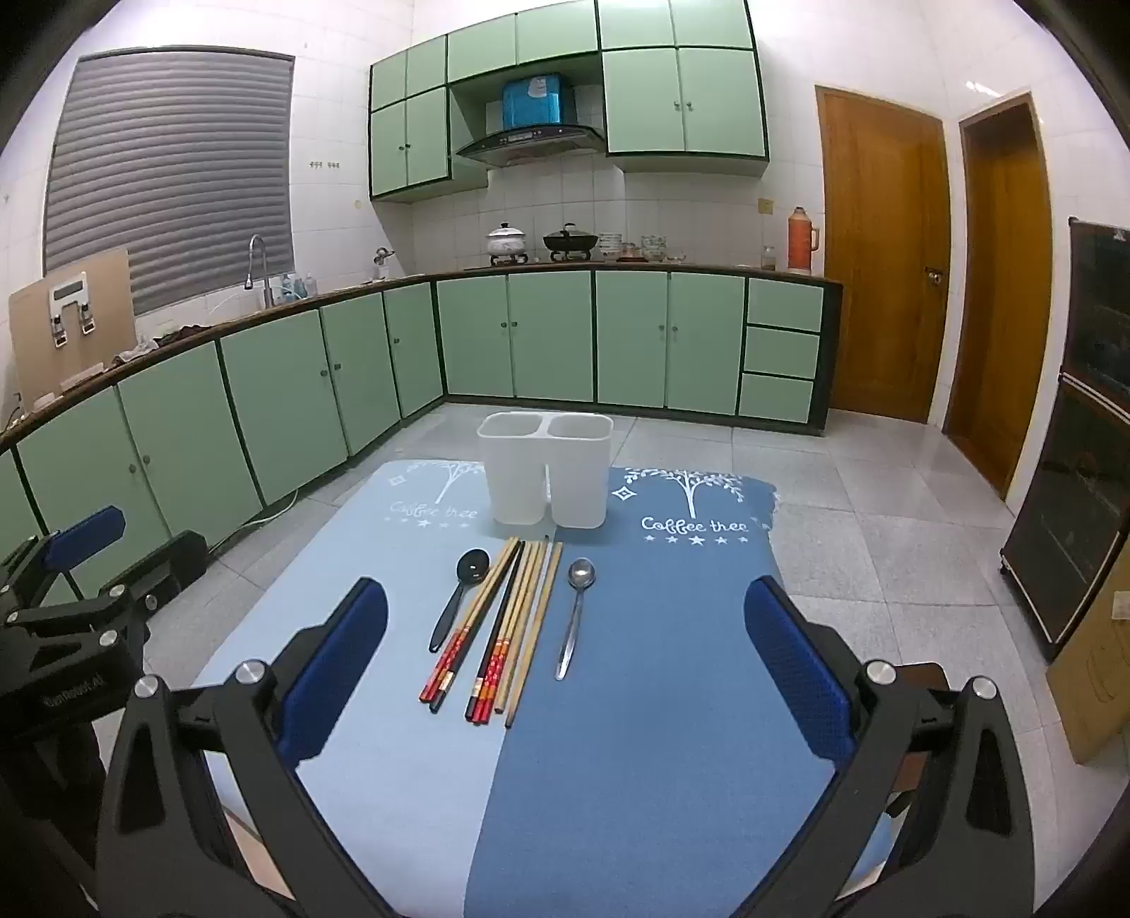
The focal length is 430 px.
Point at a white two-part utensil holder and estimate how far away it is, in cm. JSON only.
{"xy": [520, 444], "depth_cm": 47.3}
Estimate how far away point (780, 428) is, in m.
1.969
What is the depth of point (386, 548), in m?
0.491
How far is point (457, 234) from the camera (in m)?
2.562
